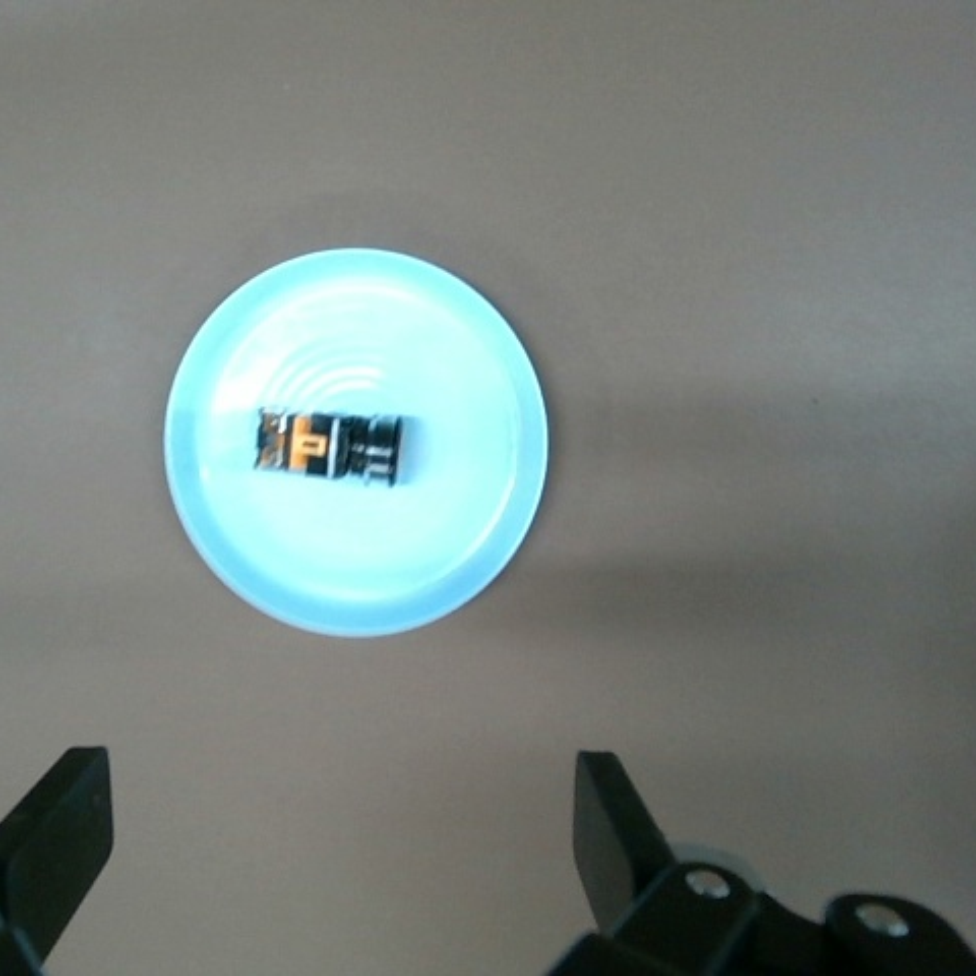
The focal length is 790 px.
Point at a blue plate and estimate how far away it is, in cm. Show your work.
Pixel: (367, 334)
Opposite edges: (355, 251), (355, 635)
Apparent size = 635 − 251 = 384 px
Real size ≈ 18.6 cm
Distance from the camera = focal length × real size / apparent size = 790 × 18.6 / 384 = 38.3 cm
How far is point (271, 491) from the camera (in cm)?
39.7
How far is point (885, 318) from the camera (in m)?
0.36
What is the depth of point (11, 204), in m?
0.40
